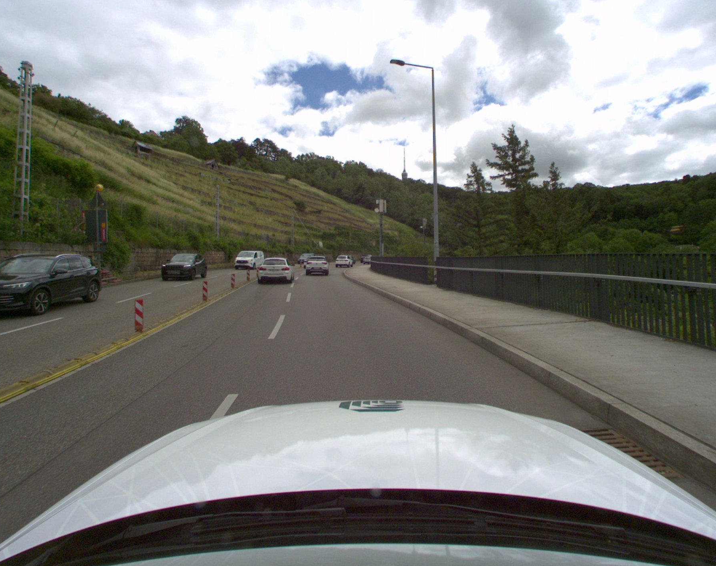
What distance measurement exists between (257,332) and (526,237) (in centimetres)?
1677

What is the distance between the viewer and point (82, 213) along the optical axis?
18896 millimetres

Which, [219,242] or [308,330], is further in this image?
[219,242]

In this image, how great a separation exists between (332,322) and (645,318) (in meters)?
6.01

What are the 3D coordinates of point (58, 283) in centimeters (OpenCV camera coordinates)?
(-878, -2, 1161)

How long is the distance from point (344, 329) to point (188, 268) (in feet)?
59.8

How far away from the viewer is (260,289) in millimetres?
17984

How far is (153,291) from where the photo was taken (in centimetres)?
1699

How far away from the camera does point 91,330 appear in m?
8.73

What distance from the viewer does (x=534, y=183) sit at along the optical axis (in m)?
22.7

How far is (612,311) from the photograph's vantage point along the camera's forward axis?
7.17 meters

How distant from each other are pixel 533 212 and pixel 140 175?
5103 cm

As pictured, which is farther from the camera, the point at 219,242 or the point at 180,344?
the point at 219,242

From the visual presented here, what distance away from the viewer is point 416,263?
64.9ft

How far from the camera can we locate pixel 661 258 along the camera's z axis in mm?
6047

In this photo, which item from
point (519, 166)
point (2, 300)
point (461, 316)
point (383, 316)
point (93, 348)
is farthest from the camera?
point (519, 166)

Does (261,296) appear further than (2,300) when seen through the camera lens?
Yes

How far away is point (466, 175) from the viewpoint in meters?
30.9

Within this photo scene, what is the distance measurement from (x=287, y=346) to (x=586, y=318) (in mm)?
5795

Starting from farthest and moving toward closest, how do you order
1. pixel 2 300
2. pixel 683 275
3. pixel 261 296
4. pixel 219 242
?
1. pixel 219 242
2. pixel 261 296
3. pixel 2 300
4. pixel 683 275

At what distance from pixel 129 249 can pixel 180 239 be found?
784 centimetres

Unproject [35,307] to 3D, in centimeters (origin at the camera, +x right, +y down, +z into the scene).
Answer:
(-897, 65, 1110)

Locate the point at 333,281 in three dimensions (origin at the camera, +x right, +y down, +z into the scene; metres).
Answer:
(-1.39, -0.12, 23.34)
